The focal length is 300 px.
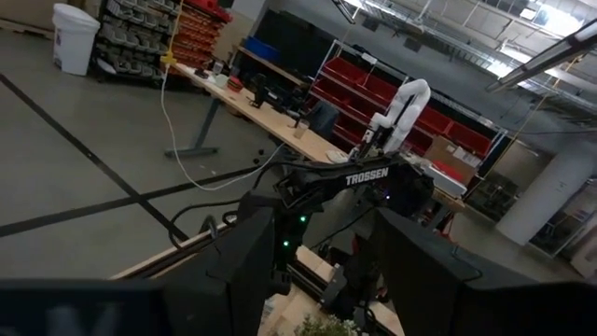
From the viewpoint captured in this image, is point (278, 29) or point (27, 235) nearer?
point (27, 235)

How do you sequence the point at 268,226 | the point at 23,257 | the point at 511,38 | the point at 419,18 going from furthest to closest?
the point at 419,18, the point at 511,38, the point at 23,257, the point at 268,226

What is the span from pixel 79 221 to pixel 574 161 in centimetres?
632.4

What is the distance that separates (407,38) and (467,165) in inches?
136.51

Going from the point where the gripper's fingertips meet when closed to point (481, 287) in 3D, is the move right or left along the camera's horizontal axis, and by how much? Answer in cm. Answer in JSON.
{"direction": "right", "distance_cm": 2.4}

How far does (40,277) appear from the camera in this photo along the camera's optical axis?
4.420 ft

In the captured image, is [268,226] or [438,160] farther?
[438,160]

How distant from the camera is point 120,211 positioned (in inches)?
77.26

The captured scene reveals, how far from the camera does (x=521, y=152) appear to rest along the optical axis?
5103mm

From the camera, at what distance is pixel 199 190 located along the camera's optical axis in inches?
104.54

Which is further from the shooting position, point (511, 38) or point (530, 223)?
point (530, 223)

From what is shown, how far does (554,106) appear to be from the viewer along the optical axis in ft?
15.698

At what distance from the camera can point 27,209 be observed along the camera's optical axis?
1630 mm

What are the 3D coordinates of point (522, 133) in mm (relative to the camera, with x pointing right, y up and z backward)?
(3703, 612, -4977)

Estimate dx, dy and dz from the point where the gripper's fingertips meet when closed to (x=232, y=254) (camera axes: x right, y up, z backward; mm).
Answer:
(-26, 0, 41)

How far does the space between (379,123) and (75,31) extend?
11.696ft

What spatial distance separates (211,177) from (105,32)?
8.740ft

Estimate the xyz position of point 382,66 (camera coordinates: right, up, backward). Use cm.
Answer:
(145.6, 183.6, -532.0)

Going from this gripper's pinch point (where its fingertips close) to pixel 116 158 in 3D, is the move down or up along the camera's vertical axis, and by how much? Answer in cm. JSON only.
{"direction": "up", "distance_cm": 12.1}

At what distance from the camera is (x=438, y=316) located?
6.7 cm

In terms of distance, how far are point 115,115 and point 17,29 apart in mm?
2178

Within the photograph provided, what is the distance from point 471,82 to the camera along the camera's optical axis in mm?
5061

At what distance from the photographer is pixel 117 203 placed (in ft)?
6.594

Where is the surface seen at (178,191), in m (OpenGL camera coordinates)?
(-1.007, -0.174, -2.488)

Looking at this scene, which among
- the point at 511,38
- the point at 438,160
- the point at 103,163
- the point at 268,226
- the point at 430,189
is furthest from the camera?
the point at 511,38

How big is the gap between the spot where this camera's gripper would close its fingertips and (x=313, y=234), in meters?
2.800

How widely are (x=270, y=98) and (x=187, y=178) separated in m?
1.070
